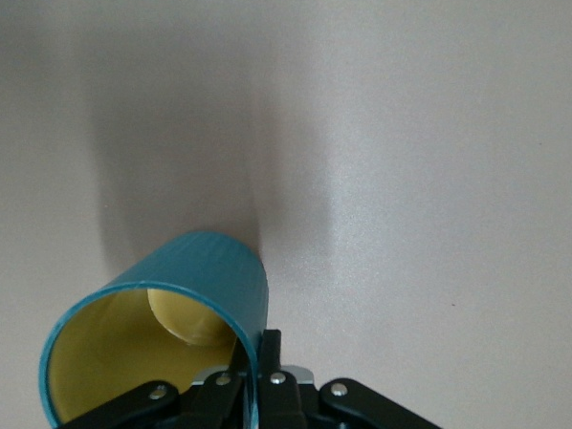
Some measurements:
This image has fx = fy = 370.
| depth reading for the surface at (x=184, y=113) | 202mm |
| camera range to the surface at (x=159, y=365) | 178mm |
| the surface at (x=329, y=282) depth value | 223mm |
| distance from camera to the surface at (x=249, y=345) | 130mm |
